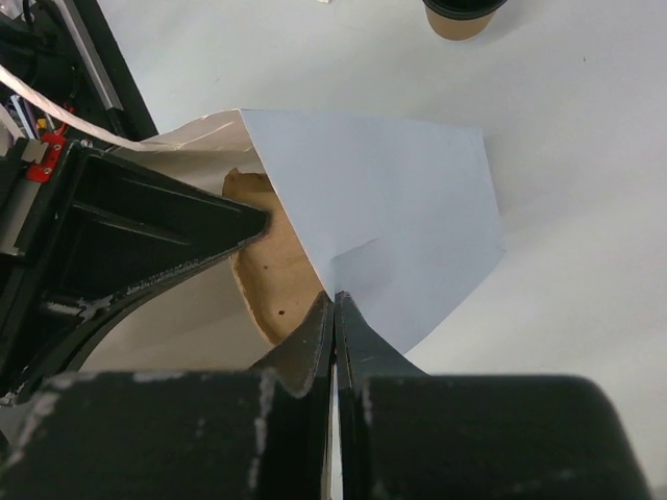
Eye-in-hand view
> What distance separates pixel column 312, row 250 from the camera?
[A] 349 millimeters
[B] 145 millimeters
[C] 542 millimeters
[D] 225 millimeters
[B]
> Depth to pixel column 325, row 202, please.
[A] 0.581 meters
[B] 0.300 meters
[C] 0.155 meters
[C]
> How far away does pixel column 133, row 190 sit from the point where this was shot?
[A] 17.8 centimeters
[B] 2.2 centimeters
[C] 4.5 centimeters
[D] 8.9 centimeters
[A]
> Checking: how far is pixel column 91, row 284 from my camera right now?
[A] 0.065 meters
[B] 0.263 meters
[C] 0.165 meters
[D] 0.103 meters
[C]
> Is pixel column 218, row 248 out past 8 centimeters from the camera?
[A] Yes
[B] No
[A]
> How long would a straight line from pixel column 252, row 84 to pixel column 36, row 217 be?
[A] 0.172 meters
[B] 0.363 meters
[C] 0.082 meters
[B]
